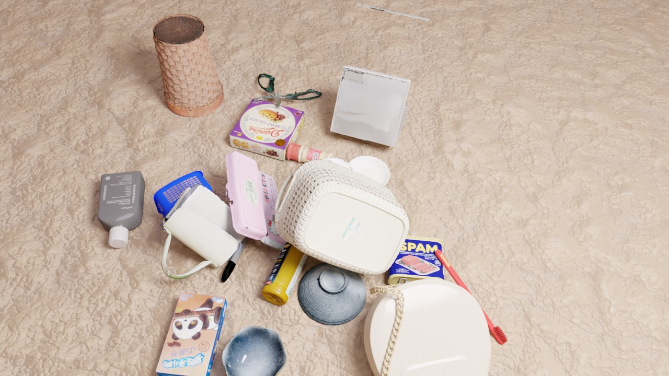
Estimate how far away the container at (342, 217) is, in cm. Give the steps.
Edges: (275, 217), (408, 217)
Actual span ≈ 25.3 cm
Span in the image = 408 − 275 = 133 px
Focal length ≈ 480 px
Depth = focal length × actual span ÷ span in the image = 480 × 25.3 ÷ 133 = 91.3 cm
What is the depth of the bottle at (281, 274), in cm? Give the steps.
Edges: (297, 249), (270, 303)
Actual span ≈ 12.1 cm
Span in the image = √((297 − 270)² + (303 − 249)²) = 60 px
Depth = focal length × actual span ÷ span in the image = 480 × 12.1 ÷ 60 = 96.8 cm
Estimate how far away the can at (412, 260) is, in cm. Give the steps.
Edges: (388, 270), (443, 270)
Actual span ≈ 11.2 cm
Span in the image = 443 − 388 = 55 px
Depth = focal length × actual span ÷ span in the image = 480 × 11.2 ÷ 55 = 97.7 cm
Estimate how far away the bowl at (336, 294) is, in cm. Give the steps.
Edges: (297, 294), (366, 294)
Actual span ≈ 13.4 cm
Span in the image = 366 − 297 = 69 px
Depth = focal length × actual span ÷ span in the image = 480 × 13.4 ÷ 69 = 93.2 cm
